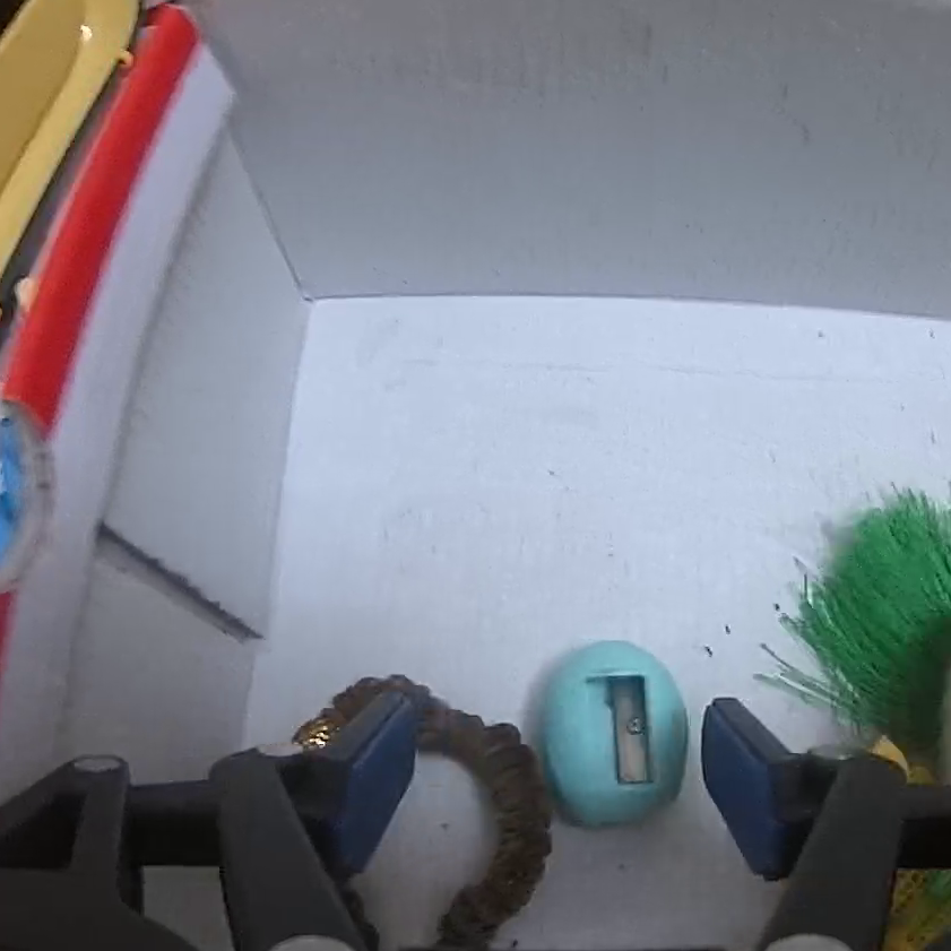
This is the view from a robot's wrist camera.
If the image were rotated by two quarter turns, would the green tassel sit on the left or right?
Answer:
Left.
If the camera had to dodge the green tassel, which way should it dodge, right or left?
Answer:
Left.
